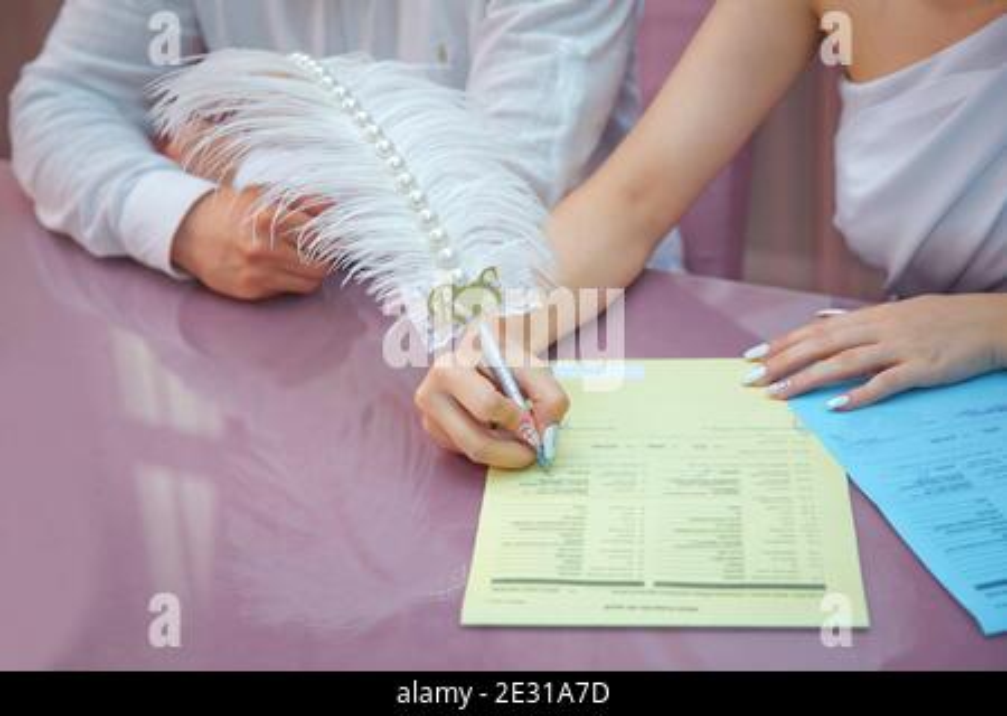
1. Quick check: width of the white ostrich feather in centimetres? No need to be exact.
roughly 14cm
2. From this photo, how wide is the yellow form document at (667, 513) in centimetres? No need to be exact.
roughly 21cm
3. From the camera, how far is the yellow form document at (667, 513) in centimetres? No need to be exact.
roughly 107cm
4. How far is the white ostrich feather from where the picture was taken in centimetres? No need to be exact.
roughly 121cm
